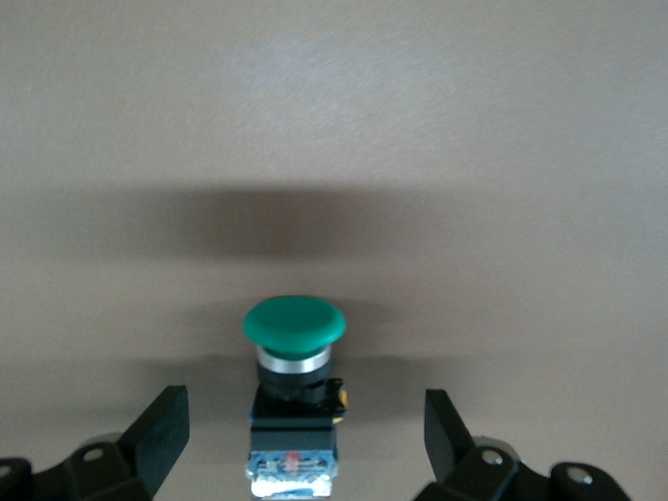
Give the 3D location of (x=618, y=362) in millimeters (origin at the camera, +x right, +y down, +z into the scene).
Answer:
(132, 52, 188)

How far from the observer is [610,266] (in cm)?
17.7

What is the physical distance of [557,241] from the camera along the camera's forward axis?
6.83 inches

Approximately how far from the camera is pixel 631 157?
0.548 ft

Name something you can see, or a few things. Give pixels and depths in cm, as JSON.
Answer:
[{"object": "green-capped button", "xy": [295, 387], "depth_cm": 15.1}]

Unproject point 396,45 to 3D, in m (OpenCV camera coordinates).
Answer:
(0.023, -0.079, 0.154)

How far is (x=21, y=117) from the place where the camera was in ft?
0.500

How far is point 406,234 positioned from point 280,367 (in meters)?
0.074

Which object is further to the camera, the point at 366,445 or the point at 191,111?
the point at 366,445

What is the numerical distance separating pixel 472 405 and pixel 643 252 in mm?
102

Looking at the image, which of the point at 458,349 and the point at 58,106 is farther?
the point at 458,349

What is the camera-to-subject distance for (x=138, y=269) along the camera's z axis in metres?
0.167

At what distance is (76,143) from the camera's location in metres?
0.155

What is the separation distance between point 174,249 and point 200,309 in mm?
28

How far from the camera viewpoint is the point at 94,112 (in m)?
0.153

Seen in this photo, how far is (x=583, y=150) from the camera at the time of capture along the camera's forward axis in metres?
0.165

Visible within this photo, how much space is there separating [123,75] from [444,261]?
14.6 centimetres
